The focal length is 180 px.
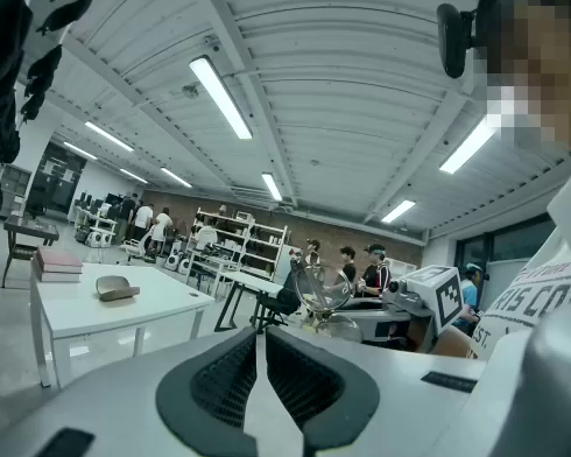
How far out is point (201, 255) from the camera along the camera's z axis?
299.9cm

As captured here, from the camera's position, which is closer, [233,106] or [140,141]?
[233,106]

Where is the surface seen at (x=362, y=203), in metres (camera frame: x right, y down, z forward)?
(1.868, -0.610, 4.141)

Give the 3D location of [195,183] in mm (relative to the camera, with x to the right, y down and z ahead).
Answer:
(-2557, -1337, 4560)

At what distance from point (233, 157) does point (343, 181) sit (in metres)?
2.32

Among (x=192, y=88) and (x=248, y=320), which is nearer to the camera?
(x=192, y=88)

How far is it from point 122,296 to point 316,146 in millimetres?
2879

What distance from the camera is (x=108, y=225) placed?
10.976 ft

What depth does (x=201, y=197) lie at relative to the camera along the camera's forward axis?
4.69m

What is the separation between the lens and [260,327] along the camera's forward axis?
224.0 cm

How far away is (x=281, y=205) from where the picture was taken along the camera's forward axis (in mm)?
4832

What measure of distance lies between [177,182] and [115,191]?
2.05 meters

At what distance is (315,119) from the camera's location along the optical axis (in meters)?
2.11

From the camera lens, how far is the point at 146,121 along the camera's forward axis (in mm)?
2438

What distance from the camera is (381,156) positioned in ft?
7.96

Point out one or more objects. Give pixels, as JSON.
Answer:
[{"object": "case", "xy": [117, 288]}]

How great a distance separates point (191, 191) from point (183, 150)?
57.51 inches

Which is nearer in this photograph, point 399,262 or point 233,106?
point 233,106
